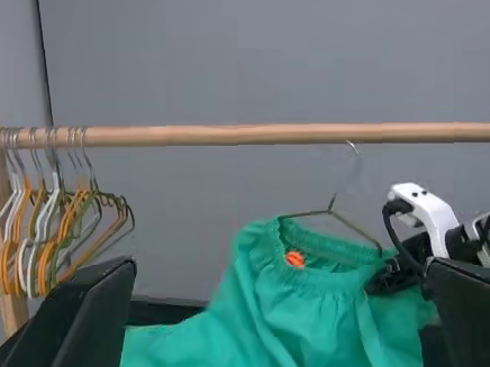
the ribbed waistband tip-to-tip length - 11.9 cm.
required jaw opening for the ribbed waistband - 6.4 cm.
